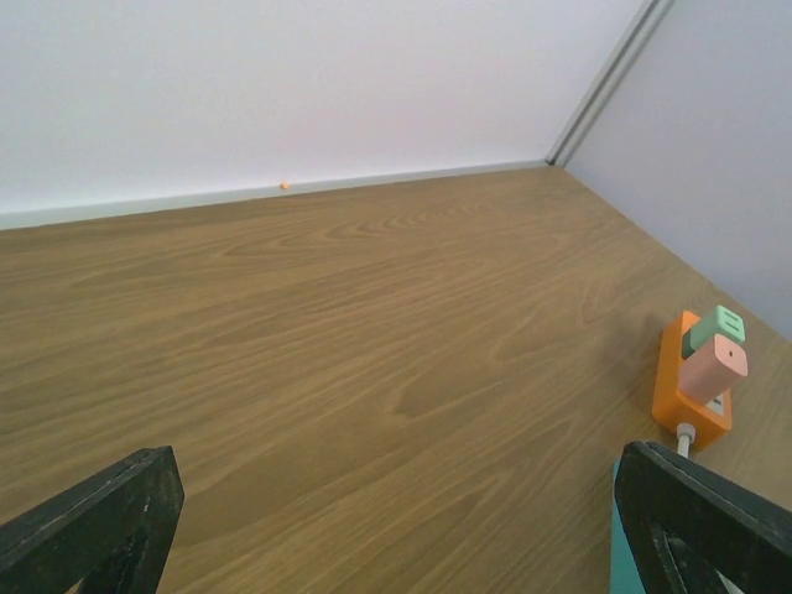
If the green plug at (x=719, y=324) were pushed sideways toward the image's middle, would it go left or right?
Left

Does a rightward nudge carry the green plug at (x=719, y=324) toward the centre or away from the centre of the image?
Away from the centre

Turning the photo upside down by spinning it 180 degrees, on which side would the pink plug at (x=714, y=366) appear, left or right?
Left

